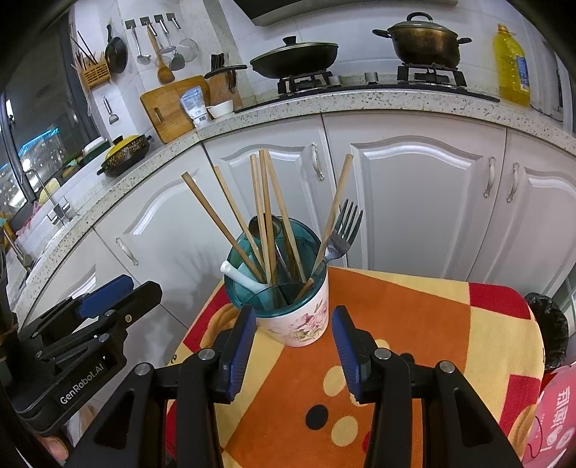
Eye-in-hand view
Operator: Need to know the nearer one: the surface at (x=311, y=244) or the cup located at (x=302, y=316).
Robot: cup located at (x=302, y=316)
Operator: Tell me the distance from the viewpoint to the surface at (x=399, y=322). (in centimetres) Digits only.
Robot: 28.0
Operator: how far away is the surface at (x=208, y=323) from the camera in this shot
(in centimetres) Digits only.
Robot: 37.2
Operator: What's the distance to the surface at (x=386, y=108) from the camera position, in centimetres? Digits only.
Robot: 34.9
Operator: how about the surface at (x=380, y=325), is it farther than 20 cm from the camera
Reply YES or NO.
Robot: YES
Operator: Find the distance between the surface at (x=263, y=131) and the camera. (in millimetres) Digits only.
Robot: 548
